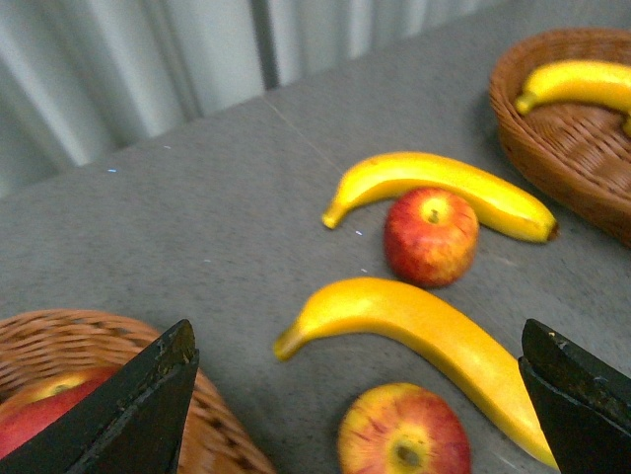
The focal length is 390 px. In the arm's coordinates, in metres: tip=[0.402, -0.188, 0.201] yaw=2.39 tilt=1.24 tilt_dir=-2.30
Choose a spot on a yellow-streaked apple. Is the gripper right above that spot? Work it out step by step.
Yellow-streaked apple: at (399, 429)
Going straight down, the gripper lands at: (349, 441)
Offset right in the picture ≈ 0.026 m
Offset up in the picture ≈ 0.005 m
Picture right, in the arm's axes = (cos(yaw), sin(yaw)) = (cos(2.39), sin(2.39)) = (-0.731, 0.683)
Picture up, in the arm's axes = (-sin(yaw), cos(yaw)) = (-0.683, -0.731)
Move = offset right × picture right + offset up × picture up = 0.026 × (-0.731, 0.683) + 0.005 × (-0.683, -0.731) = (-0.022, 0.014) m
Goal = tip + move = (0.402, -0.188) + (-0.022, 0.014) = (0.380, -0.174) m
Length of the move = √((-0.022)² + 0.014²) = 0.026 m
Lined up (within 0.02 m)? 0.026 ≥ 0.02, so no
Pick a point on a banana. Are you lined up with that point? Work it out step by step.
Banana: at (388, 308)
Going straight down, the gripper lands at: (349, 441)
Offset right in the picture ≈ 0.032 m
Offset up in the picture ≈ 0.087 m
Picture right, in the arm's axes = (cos(yaw), sin(yaw)) = (cos(2.39), sin(2.39)) = (-0.731, 0.683)
Picture up, in the arm's axes = (-sin(yaw), cos(yaw)) = (-0.683, -0.731)
Move = offset right × picture right + offset up × picture up = 0.032 × (-0.731, 0.683) + 0.087 × (-0.683, -0.731) = (-0.083, -0.042) m
Goal = tip + move = (0.402, -0.188) + (-0.083, -0.042) = (0.319, -0.230) m
Length of the move = √((-0.083)² + (-0.042)²) = 0.093 m
Lined up (within 0.02 m)? 0.093 ≥ 0.02, so no
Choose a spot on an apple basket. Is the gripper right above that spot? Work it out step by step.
Apple basket: at (46, 343)
Going straight down, the gripper lands at: (349, 441)
Offset right in the picture ≈ -0.177 m
Offset up in the picture ≈ 0.053 m
Picture right, in the arm's axes = (cos(yaw), sin(yaw)) = (cos(2.39), sin(2.39)) = (-0.731, 0.683)
Picture up, in the arm's axes = (-sin(yaw), cos(yaw)) = (-0.683, -0.731)
Move = offset right × picture right + offset up × picture up = -0.177 × (-0.731, 0.683) + 0.053 × (-0.683, -0.731) = (0.093, -0.160) m
Goal = tip + move = (0.402, -0.188) + (0.093, -0.160) = (0.495, -0.348) m
Length of the move = √(0.093² + (-0.160)²) = 0.185 m
Lined up (within 0.02 m)? 0.185 ≥ 0.02, so no
